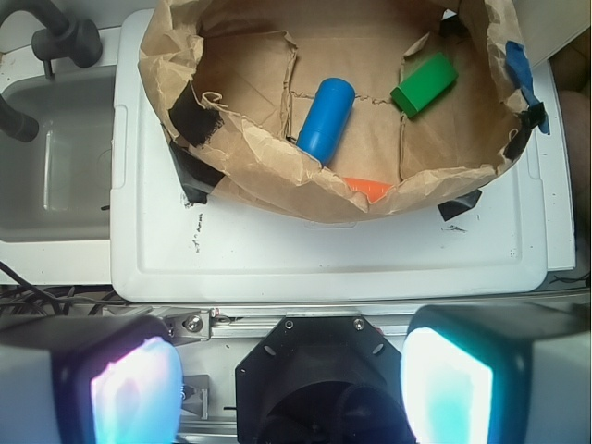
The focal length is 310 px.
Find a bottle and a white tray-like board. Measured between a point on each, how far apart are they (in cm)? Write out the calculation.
Bottle: pixel (326, 118), depth ≈ 25.0 cm
White tray-like board: pixel (324, 259), depth ≈ 27.3 cm
Gap across the image ≈ 11.8 cm
Depth gap = 27.3 - 25.0 = 2.3 cm
Distance = √(gap across the image² + depth gap²) = √(11.8² + 2.3²) = 12.0 cm
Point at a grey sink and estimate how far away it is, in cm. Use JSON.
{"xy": [55, 157], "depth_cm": 30.5}
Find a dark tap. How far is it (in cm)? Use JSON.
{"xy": [60, 37], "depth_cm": 27.0}
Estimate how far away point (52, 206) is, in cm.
29.9
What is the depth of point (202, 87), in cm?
28.6
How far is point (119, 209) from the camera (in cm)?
28.2
